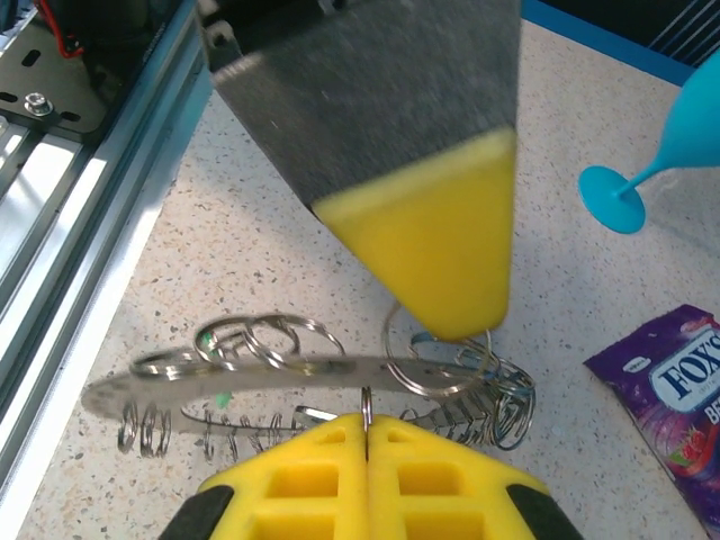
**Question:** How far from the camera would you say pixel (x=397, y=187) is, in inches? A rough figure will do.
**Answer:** Approximately 3 inches

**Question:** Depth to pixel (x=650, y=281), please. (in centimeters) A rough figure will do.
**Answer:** Approximately 38 centimeters

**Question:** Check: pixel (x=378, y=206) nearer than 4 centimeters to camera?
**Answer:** No

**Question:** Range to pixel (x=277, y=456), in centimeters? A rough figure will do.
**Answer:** Approximately 7 centimeters

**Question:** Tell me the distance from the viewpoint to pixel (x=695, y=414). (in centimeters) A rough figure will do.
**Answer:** Approximately 30 centimeters

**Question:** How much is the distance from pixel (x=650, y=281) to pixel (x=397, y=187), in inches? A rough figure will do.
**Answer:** Approximately 16 inches

